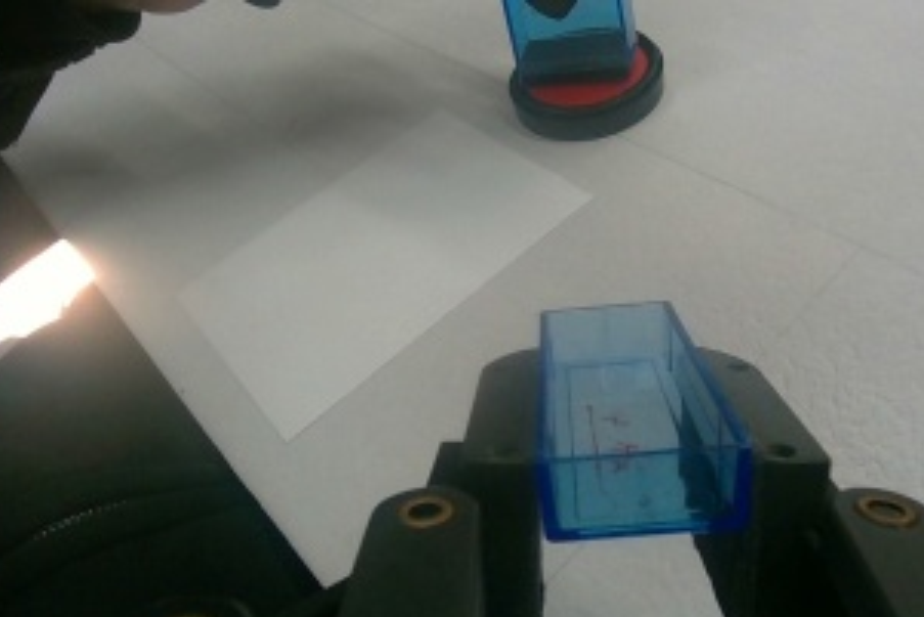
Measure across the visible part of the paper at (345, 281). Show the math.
Real span ≈ 14.4 cm
Opposite edges: (233, 367), (515, 153)
Span in pixels = √((515 − 233)² + (367 − 153)²) = 354 px
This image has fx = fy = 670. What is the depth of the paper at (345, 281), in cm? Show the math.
Distance = focal length × real span ÷ span in pixels = 670 × 14.4 ÷ 354 = 27.3 cm
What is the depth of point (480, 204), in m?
0.28
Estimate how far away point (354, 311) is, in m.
0.26
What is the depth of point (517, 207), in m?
0.27
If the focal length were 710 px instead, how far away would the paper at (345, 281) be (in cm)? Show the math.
Distance = focal length × real span ÷ span in pixels = 710 × 14.4 ÷ 354 = 28.9 cm
